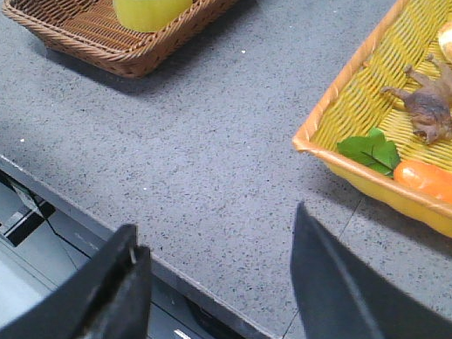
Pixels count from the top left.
<question>How far would my fingertips travel in a straight line to get to the carrot @ (442, 186)? (in inches) Tell me briefly.</question>
<answer>Distance from the fingertips to the carrot @ (442, 186): 11.3 inches.</answer>
<question>What lateral offset separates the toy animal @ (430, 100) from the gripper's fingertips? (in inches) Use a full sentence.</question>
<answer>The side offset from the fingertips to the toy animal @ (430, 100) works out to 8.0 inches to the right.</answer>
<question>How far in front of the tool tip does the toy animal @ (430, 100) sit along the tool axis, ignoring sideways offset? (in inches) Use a full sentence.</question>
<answer>The forward distance from the fingertips along the tool axis to the toy animal @ (430, 100) is 11.8 inches.</answer>
